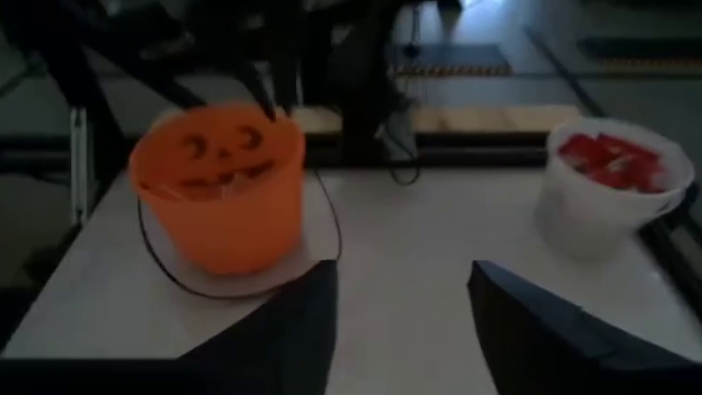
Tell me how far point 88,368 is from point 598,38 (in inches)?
141.56

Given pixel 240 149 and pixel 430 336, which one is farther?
pixel 240 149

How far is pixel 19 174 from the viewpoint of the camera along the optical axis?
605 mm

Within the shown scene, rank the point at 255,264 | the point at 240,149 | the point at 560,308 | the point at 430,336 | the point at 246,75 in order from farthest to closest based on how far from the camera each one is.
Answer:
1. the point at 240,149
2. the point at 255,264
3. the point at 430,336
4. the point at 246,75
5. the point at 560,308

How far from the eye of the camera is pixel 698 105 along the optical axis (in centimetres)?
224.3

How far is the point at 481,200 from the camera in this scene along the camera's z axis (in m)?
0.54

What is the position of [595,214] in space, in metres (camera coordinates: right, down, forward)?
(0.260, 0.018, 0.419)

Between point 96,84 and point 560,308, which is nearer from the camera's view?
point 560,308

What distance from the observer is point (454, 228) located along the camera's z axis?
0.51m

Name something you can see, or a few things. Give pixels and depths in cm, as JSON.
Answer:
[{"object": "white pail", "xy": [597, 224], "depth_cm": 42.7}, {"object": "thin black handle", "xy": [340, 240], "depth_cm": 49.5}]

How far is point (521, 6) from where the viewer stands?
3310 millimetres

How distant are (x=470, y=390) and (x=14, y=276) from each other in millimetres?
509

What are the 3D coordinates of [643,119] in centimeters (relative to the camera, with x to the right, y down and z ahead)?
(160.4, -42.8, 214.9)

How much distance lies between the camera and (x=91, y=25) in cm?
47.1

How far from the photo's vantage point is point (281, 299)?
8.0 cm

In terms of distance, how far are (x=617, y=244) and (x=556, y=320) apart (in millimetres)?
470

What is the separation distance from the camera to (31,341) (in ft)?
1.34

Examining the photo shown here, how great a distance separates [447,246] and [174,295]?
12.34 inches
